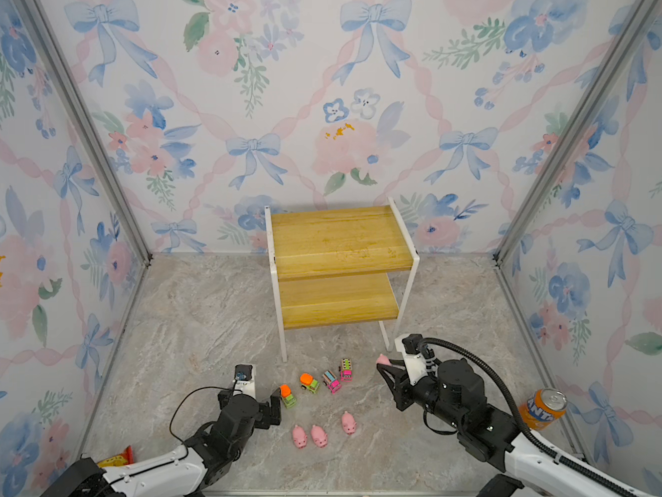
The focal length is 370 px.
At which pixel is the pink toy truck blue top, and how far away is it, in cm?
(329, 378), 92.0 cm
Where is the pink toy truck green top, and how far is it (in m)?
(347, 372), 0.935 m
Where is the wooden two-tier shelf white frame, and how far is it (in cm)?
(325, 260), 76.1 cm
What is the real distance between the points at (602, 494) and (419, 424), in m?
0.431
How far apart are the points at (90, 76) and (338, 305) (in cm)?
76.7
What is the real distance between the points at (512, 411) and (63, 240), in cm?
95.1
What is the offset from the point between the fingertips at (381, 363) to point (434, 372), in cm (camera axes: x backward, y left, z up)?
6.3, -9.3, -0.6
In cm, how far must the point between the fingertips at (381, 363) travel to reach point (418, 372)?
11.4
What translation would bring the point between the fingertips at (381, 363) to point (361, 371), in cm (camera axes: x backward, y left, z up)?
-16.6, 1.5, -5.0
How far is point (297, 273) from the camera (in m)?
0.738
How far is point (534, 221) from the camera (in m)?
1.098
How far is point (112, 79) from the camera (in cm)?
84.3
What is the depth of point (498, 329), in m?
1.048
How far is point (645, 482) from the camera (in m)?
0.742
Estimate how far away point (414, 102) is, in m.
0.882
